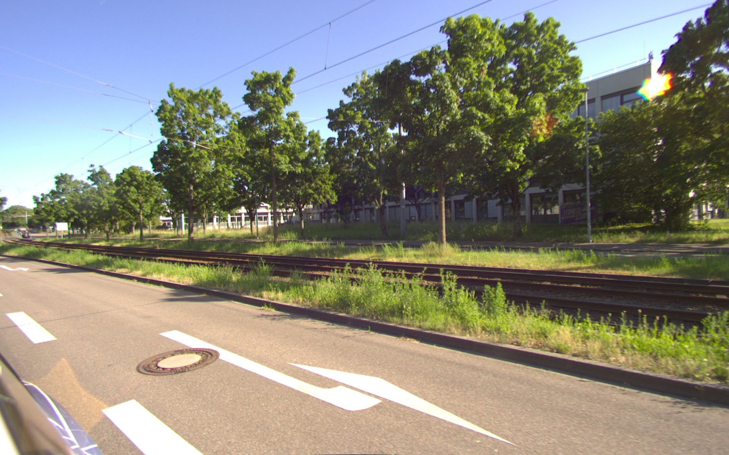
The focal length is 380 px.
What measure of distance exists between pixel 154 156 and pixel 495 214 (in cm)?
3532

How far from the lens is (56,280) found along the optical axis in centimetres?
1241

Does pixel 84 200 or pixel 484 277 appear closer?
pixel 484 277

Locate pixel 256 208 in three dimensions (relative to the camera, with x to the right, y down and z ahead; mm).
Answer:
(-12073, -2034, 44639)

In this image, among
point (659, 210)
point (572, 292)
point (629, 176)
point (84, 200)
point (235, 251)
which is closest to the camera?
point (572, 292)

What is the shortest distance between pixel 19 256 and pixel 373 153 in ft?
83.6

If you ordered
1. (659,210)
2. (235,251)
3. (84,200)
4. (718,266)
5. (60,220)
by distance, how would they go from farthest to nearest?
(60,220)
(84,200)
(659,210)
(235,251)
(718,266)

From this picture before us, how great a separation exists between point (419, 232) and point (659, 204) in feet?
58.7

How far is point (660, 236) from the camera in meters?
21.6

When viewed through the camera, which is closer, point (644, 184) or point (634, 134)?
point (634, 134)

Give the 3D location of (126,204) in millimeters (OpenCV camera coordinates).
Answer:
(-23578, -2093, 38465)

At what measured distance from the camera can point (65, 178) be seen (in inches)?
2472

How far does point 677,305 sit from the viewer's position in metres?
7.15

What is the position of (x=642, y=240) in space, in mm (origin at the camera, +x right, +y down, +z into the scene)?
(15484, 780, 20662)

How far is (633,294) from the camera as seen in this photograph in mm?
7856

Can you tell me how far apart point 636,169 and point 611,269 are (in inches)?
802

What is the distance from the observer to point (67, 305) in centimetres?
796

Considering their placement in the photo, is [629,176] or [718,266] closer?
[718,266]

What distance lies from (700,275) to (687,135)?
618 inches

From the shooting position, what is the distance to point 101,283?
11.2m

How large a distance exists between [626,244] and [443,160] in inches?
496

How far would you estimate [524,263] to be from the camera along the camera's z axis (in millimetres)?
12505

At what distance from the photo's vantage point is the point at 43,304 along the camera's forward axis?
26.6 ft
